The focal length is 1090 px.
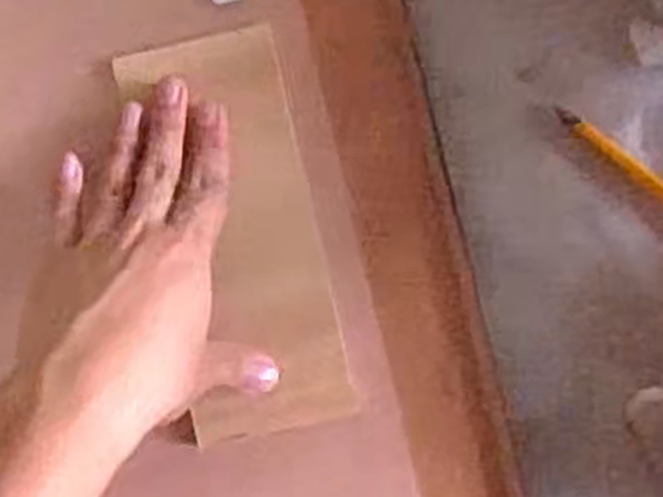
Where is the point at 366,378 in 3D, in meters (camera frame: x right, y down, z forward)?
(0.016, 0.060, 0.506)

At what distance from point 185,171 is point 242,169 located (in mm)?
34

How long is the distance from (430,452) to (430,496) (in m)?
0.020

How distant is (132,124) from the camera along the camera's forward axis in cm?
49.7

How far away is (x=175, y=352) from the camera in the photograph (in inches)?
16.30

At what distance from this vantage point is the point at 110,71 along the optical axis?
1.686 ft

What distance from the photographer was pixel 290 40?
1.696 ft

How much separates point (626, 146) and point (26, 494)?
1.108ft

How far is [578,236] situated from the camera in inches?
21.25

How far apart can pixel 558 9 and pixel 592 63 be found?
0.031 metres

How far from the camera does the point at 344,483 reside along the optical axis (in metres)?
0.505

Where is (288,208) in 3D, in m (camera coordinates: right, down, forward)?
(-0.020, -0.019, 0.510)

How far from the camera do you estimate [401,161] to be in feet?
1.691

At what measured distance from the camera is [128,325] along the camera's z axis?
0.404 meters

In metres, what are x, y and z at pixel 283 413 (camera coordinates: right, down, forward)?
(-0.023, 0.076, 0.501)

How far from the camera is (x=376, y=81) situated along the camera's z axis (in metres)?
0.520

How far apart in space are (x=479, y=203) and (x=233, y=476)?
178 mm

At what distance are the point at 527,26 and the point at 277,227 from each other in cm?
15.7
